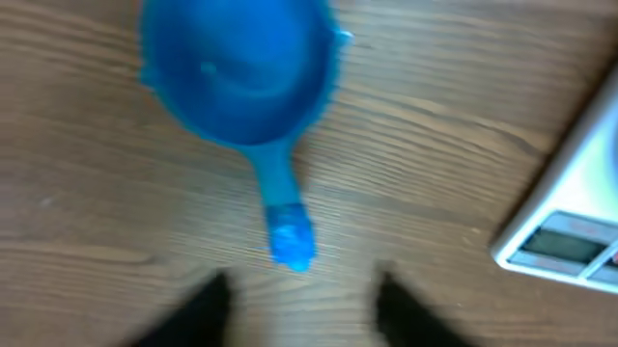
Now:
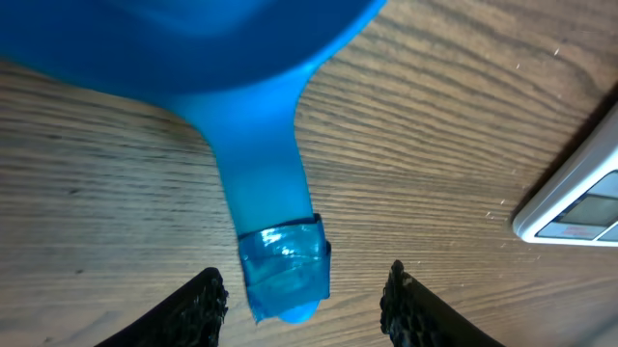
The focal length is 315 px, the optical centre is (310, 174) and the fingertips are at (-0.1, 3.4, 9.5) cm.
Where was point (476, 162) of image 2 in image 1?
[442, 196]
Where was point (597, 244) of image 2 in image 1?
[585, 283]
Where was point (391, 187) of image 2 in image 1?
[377, 207]
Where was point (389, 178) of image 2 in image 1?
[375, 201]
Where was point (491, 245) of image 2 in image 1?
[474, 267]
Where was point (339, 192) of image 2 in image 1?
[340, 206]
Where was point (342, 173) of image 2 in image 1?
[340, 194]
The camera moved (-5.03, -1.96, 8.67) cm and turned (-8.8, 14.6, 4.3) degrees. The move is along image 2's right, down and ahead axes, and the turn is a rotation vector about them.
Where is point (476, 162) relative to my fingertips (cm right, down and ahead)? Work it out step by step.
Same point in image 1: (442, 196)
Lens distortion: small
With the camera's turn undone = (442, 196) rotated by (8.8, -14.6, -4.3) degrees = (355, 141)
Parallax in x = 355 - 476 = -121 px
Pixels from centre = 355 - 310 = 45 px
Depth = (focal length * move right - pixels from centre * move ahead) / parallax = (315 * (-5.03) - 45 * 8.67) / (-121) = (-1584.45 - 390.15) / (-121) = -1974.6 / (-121) = 16.3 cm
Right of the camera = (x - centre x) * depth / focal length = (476 - 310) * 16.3 / 315 = 8.6 cm
Down from the camera = (y - centre y) * depth / focal length = (162 - 174) * 16.3 / 315 = -0.6 cm
From the fingertips = (right, down, depth) - fingertips = (8.6, -0.6, 16.3) - (-0.1, 3.4, 9.5) = (8.7, -4.0, 6.8) cm
Would closing now pinch that exact spot? no
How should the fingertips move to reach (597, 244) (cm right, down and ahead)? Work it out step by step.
Same point in image 1: (585, 283)
Lens distortion: small
With the camera's turn undone = (585, 283) rotated by (8.8, -14.6, -4.3) degrees = (465, 204)
Parallax in x = 465 - 597 = -132 px
Pixels from centre = 465 - 310 = 155 px
Depth = (focal length * move right - pixels from centre * move ahead) / parallax = (315 * (-5.03) - 155 * 8.67) / (-132) = (-1584.45 - 1343.85) / (-132) = -2928.3 / (-132) = 22.2 cm
Right of the camera ≈ 20.5 cm
Down from the camera ≈ 5.0 cm
From the fingertips = (right, down, depth) - fingertips = (20.5, 5.0, 22.2) - (-0.1, 3.4, 9.5) = (20.6, 1.6, 12.7) cm
Would closing now pinch that exact spot? no
